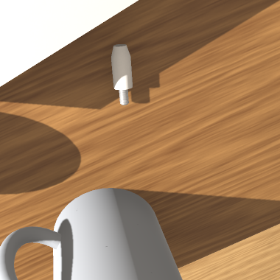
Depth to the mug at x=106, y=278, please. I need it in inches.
8.5 in
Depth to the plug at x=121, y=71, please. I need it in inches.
10.2 in
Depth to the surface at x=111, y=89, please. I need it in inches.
10.7 in
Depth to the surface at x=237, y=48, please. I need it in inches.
11.0 in
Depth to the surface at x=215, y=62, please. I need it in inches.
11.0 in
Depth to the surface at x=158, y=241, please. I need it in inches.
10.2 in
